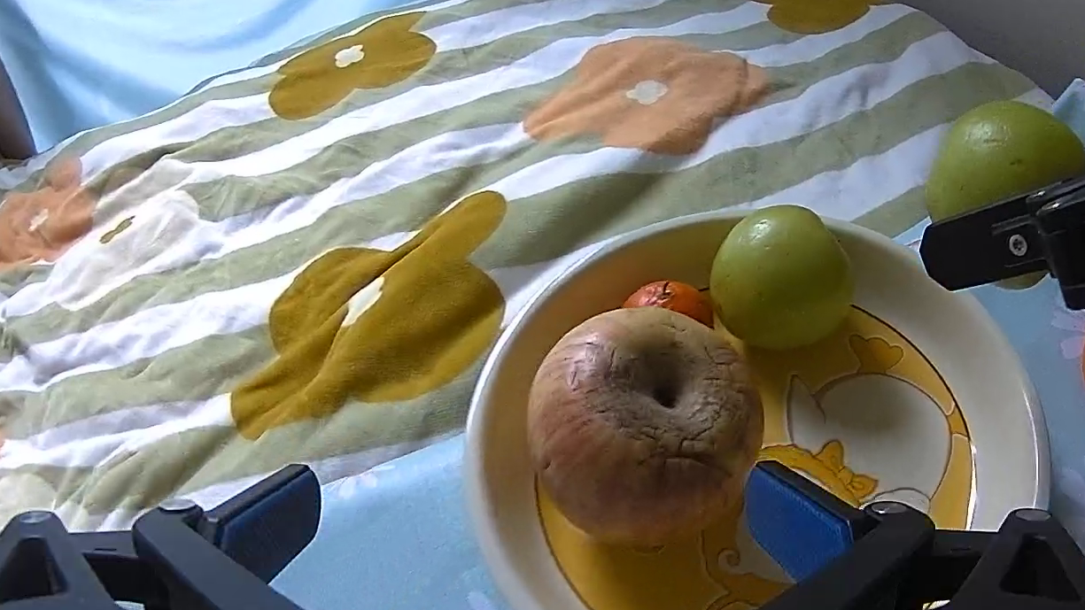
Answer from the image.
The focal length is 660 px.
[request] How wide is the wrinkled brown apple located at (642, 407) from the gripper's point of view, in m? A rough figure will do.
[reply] Just about 0.07 meters.
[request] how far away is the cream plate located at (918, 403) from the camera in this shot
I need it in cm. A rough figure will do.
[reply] The depth is 22 centimeters.
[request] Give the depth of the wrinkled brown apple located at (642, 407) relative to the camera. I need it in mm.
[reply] Somewhere near 175 millimeters.
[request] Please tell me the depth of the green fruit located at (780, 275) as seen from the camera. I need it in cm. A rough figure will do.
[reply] I'd say 22 centimeters.
